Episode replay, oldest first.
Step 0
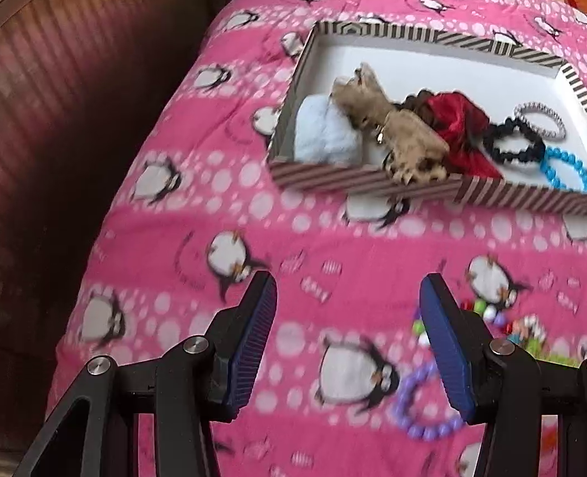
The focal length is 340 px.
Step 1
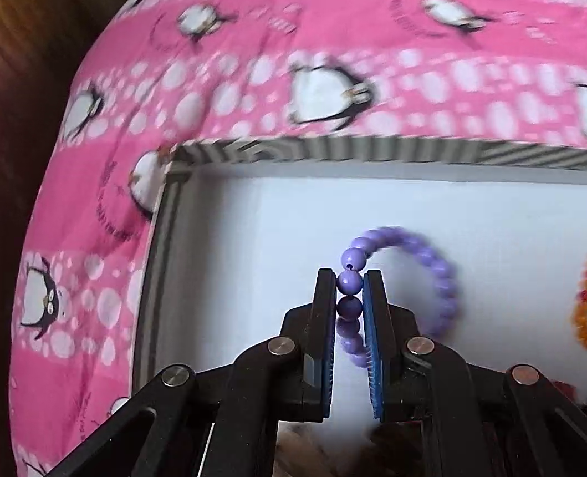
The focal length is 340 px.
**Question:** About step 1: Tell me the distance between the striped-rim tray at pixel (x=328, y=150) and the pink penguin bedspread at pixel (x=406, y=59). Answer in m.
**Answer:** 0.092m

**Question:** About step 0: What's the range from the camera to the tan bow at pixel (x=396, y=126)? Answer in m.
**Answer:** 0.231m

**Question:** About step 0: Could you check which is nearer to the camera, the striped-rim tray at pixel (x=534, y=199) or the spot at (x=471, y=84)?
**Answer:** the striped-rim tray at pixel (x=534, y=199)

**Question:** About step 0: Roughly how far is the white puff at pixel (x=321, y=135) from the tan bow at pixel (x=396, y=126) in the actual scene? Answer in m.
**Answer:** 0.055m

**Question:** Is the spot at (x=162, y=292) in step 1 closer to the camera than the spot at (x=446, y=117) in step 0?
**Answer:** yes

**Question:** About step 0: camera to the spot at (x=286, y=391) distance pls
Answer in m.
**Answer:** 0.200m

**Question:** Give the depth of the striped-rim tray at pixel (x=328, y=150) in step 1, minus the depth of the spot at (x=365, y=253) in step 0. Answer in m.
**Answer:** -0.088m

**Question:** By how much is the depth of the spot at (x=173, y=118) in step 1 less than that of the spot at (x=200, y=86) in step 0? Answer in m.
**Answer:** 0.149m

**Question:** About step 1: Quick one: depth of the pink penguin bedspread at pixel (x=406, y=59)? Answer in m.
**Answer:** 0.180m

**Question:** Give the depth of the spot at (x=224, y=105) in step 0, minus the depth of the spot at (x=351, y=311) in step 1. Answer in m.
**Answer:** 0.203m

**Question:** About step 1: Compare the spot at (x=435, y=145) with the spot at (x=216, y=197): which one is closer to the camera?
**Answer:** the spot at (x=435, y=145)

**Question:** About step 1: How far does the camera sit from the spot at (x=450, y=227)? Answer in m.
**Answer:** 0.154m

